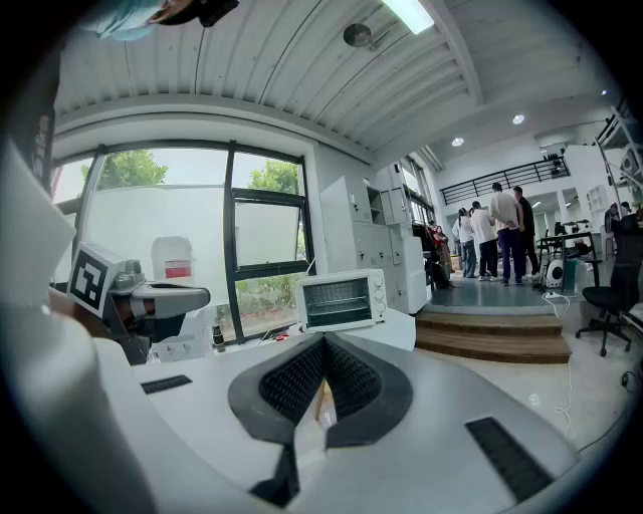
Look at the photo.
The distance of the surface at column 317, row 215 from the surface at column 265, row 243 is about 67 centimetres.
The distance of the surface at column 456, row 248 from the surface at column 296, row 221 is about 583 centimetres.
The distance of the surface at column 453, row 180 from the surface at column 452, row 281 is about 467 centimetres.
